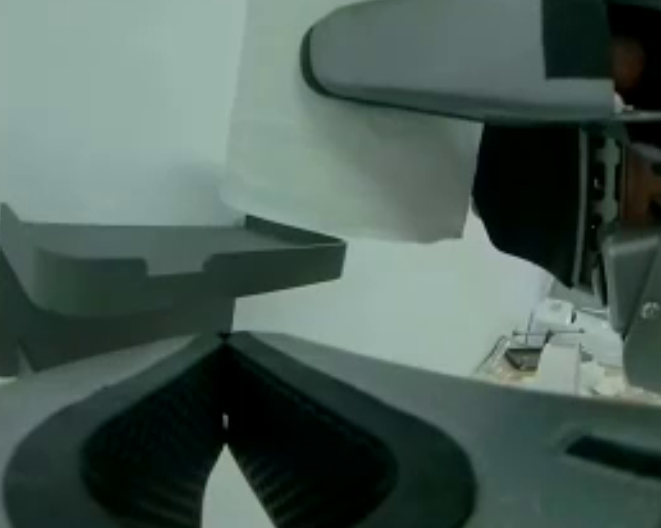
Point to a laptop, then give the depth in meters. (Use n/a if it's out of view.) n/a
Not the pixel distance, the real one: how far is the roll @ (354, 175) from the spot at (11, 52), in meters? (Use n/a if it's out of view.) 0.173
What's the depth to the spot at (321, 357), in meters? 0.104
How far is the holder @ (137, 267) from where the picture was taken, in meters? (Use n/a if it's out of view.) 0.119
